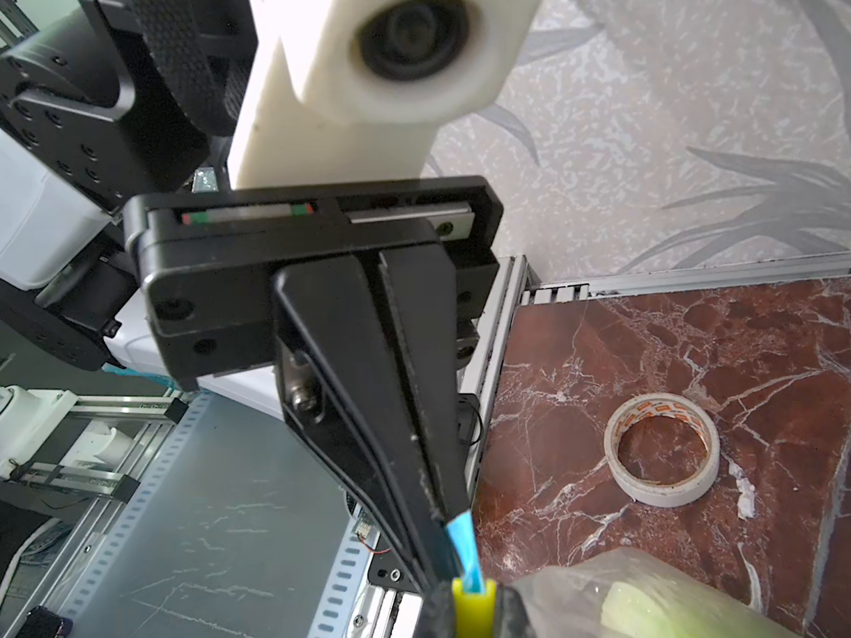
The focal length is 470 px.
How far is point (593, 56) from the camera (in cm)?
45.6
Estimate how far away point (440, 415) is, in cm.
11.5
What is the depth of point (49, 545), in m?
0.75
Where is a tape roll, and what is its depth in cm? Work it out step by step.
Pixel: (644, 407)
Edge pixels: (661, 393), (661, 506)
Size in pixels = 506 - 393 = 113 px
Actual size ≈ 9.7 cm
Depth = focal length × actual size / size in pixels = 470 × 9.7 / 113 = 40.3 cm
